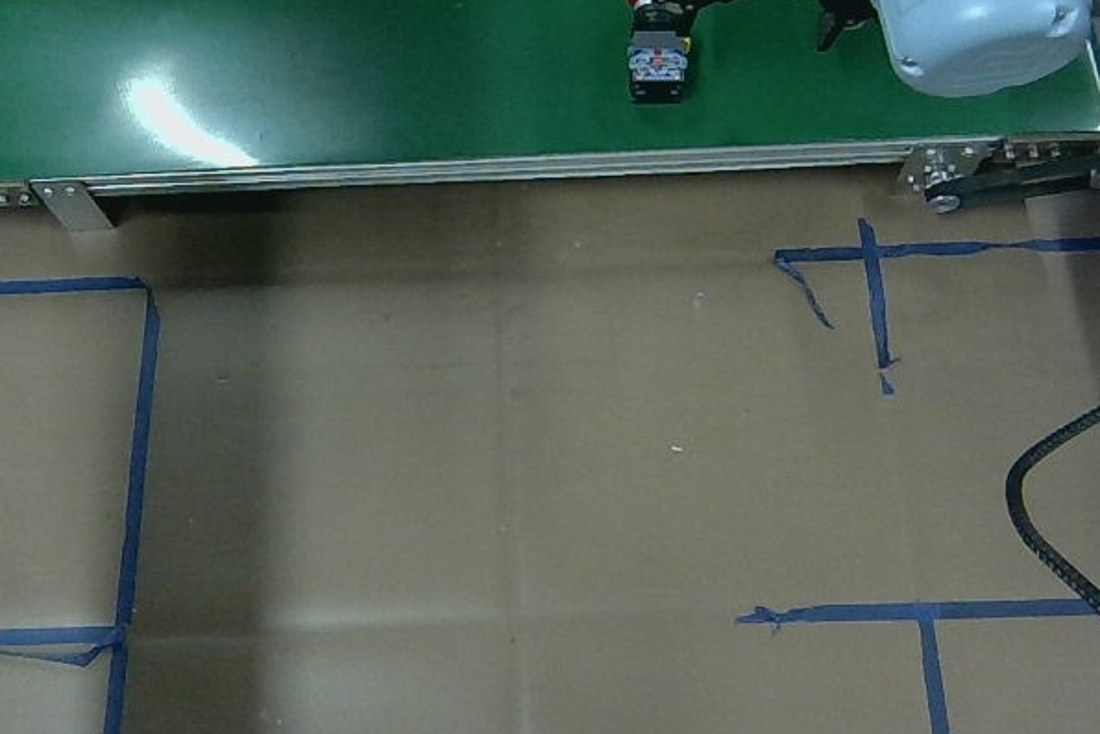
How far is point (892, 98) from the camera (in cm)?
84.2
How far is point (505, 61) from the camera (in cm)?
87.4
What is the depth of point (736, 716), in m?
0.76
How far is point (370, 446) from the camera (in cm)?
83.7
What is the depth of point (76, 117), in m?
0.87
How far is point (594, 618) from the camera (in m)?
0.78
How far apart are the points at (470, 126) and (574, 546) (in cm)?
28.1
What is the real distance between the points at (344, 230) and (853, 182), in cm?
35.5
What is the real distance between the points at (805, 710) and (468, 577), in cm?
21.3
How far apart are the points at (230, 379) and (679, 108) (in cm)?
34.8
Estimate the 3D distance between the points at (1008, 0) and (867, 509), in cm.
41.3
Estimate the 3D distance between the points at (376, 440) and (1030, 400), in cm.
42.1
